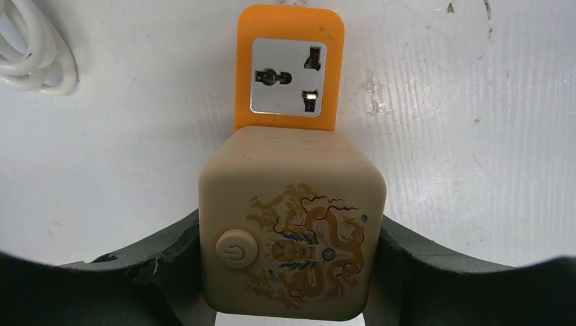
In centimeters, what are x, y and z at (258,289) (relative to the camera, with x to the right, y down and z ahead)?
(-1.0, 3.7, 8.9)

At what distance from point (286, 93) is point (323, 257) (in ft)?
0.25

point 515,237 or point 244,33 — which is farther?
point 515,237

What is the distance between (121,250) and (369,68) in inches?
5.54

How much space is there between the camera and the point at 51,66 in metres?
0.17

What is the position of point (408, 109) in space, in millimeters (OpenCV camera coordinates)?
(64, -31, 162)

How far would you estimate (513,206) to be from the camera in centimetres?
17.0

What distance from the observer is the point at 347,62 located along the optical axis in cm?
15.9

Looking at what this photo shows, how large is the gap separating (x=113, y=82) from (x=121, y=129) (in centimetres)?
2.8

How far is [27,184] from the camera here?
0.654 ft

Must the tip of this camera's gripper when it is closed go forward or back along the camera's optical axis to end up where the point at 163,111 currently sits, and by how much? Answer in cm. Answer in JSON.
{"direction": "forward", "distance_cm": 2.7}

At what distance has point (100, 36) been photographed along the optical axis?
168mm

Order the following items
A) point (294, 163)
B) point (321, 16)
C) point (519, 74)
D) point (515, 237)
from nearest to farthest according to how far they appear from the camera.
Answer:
1. point (294, 163)
2. point (321, 16)
3. point (519, 74)
4. point (515, 237)

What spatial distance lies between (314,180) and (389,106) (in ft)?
0.33

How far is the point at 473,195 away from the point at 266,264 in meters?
0.14

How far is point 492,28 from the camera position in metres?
0.15

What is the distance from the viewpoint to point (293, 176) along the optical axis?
8.2 centimetres

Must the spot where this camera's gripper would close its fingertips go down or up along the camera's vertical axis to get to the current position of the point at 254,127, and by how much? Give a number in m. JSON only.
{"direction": "up", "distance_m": 0.036}

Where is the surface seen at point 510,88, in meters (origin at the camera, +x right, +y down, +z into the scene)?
(0.115, -0.041, 0.154)

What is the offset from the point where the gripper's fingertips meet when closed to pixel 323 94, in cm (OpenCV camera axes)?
(1.6, -5.1, -1.4)

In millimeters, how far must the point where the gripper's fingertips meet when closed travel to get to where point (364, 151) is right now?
55

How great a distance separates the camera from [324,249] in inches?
3.38

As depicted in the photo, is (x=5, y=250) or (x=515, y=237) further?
(x=5, y=250)

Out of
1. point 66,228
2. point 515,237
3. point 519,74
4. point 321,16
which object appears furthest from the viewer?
point 66,228

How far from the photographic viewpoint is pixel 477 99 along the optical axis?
157 mm

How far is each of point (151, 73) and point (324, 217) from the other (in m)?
0.14

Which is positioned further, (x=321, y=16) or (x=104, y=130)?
(x=104, y=130)
